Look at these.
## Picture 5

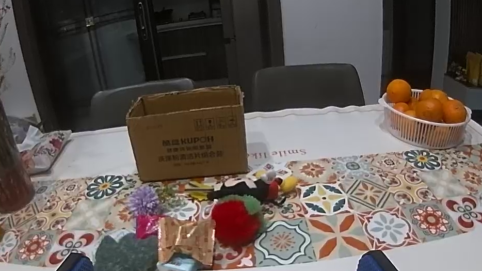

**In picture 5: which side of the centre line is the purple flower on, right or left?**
Left.

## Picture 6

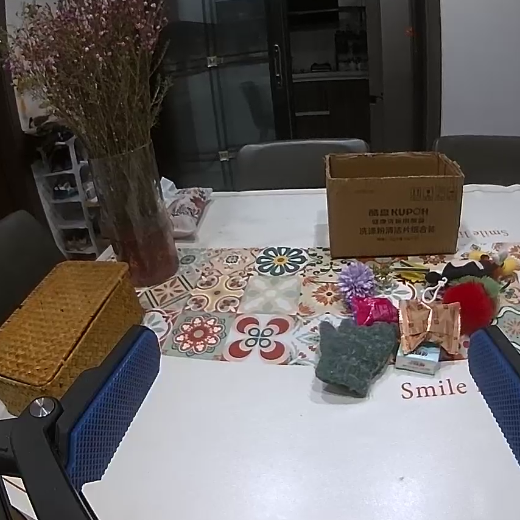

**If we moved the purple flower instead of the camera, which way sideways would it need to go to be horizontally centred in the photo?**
Left.

